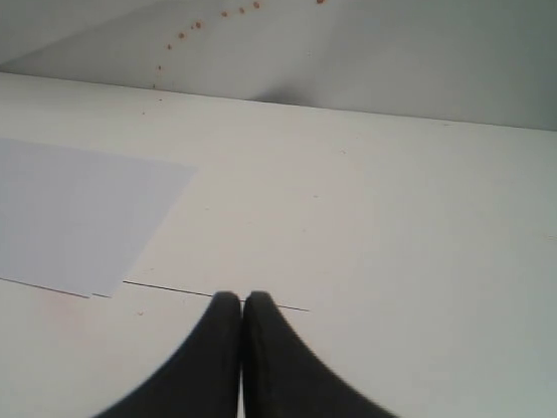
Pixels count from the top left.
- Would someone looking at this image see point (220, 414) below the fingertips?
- yes
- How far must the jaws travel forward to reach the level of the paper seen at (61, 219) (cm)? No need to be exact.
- approximately 33 cm
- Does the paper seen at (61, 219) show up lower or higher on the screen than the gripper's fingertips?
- higher
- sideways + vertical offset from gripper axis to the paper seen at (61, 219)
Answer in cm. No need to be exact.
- 16 cm to the left; 9 cm down
